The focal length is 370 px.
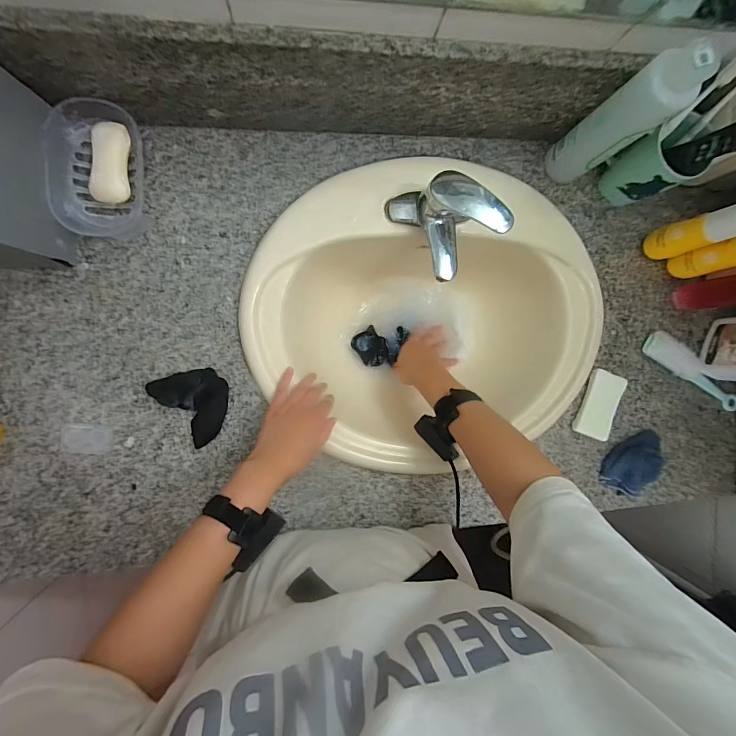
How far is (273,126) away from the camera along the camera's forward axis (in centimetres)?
49.8

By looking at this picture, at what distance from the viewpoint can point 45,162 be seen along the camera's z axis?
1.362 feet

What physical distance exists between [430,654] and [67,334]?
0.548 metres

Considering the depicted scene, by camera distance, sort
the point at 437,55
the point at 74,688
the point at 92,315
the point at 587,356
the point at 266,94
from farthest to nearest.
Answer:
1. the point at 587,356
2. the point at 92,315
3. the point at 266,94
4. the point at 437,55
5. the point at 74,688

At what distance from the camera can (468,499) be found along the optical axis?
0.571 meters

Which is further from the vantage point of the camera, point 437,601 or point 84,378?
point 84,378

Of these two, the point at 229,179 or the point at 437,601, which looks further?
the point at 229,179

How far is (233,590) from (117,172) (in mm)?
510

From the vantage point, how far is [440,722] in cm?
19.0

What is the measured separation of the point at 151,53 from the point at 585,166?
534 millimetres

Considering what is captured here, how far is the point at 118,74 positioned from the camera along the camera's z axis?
0.394 meters

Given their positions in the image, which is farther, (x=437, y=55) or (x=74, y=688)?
(x=437, y=55)

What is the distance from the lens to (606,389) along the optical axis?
574mm

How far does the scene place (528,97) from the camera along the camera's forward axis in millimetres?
455

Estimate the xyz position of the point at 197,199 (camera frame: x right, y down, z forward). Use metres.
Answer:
(-0.230, -0.228, 0.497)

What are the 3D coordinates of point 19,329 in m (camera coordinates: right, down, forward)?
(-0.448, -0.049, 0.474)

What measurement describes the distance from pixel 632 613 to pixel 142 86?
648 mm

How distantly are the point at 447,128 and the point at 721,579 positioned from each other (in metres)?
0.890

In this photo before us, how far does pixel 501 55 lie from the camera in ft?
1.283

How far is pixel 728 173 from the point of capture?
21.01 inches

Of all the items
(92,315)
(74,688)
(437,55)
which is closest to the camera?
(74,688)

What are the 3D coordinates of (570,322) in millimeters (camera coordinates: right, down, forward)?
(317, -70, 574)

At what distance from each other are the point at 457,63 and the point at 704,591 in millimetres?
945
